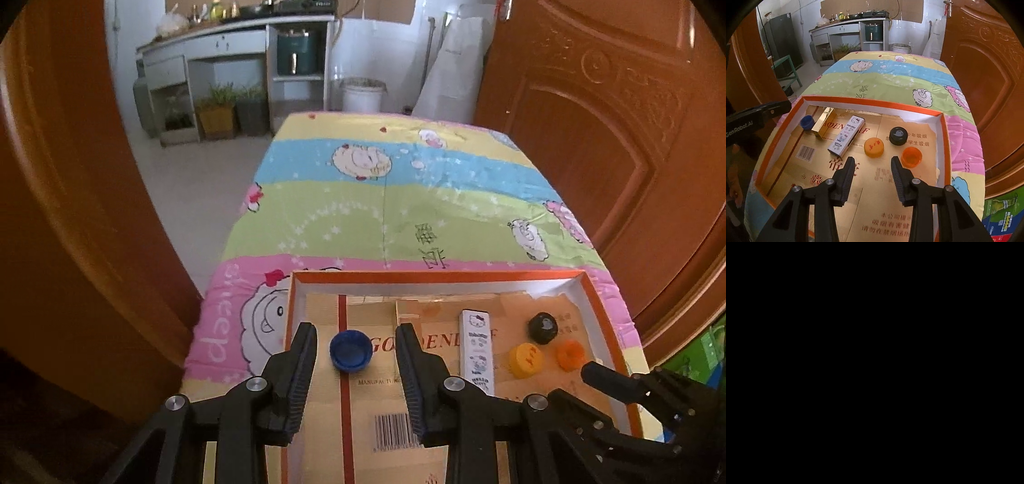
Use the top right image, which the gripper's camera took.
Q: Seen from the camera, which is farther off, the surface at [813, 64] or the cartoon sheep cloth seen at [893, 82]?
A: the surface at [813, 64]
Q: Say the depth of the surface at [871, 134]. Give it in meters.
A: 0.189 m
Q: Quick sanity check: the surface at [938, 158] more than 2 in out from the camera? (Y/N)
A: Y
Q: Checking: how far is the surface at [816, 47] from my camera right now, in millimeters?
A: 1379 mm
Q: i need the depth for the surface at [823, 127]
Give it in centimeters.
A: 18.9 cm
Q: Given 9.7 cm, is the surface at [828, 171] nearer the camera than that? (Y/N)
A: N
